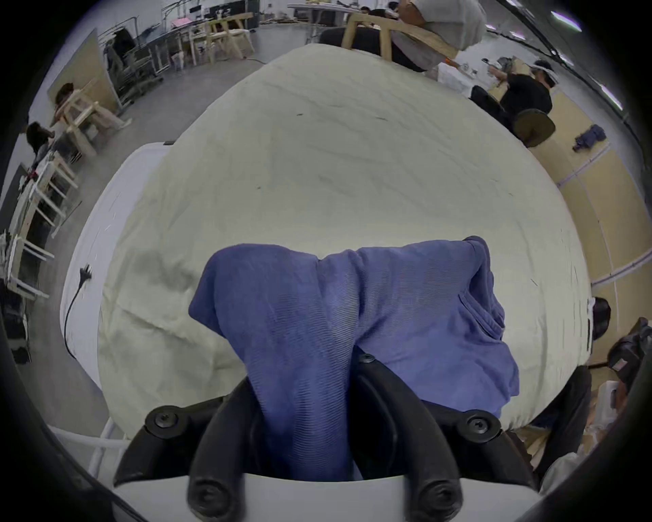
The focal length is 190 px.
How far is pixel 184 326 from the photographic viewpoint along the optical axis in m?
0.121

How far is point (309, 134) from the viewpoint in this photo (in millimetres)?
203

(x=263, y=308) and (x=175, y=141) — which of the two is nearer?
(x=263, y=308)

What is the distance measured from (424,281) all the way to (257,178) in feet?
0.561

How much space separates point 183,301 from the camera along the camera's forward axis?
12.6 centimetres

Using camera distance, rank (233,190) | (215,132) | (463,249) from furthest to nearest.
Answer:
(215,132) → (233,190) → (463,249)

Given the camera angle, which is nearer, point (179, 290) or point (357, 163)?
point (179, 290)

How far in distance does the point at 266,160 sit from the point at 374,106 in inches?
9.00

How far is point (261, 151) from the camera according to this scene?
18.3 centimetres

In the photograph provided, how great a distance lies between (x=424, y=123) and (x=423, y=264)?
1.087 ft

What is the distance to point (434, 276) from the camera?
0.367 feet

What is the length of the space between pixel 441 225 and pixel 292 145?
0.194 meters

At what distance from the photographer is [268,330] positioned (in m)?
0.068

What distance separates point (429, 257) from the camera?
0.113m

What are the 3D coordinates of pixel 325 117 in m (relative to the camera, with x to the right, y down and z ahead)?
(-0.001, -0.202, 0.221)

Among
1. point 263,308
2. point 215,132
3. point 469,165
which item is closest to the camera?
point 263,308

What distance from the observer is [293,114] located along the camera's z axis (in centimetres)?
21.4

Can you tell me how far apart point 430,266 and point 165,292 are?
0.665 ft

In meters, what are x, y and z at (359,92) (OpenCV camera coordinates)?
(0.063, -0.321, 0.270)

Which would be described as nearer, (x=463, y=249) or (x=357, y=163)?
(x=463, y=249)

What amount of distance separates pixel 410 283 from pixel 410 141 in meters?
0.244

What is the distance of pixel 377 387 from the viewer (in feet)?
0.202

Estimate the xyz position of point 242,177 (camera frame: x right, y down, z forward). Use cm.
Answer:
(-8.3, -8.5, 17.0)
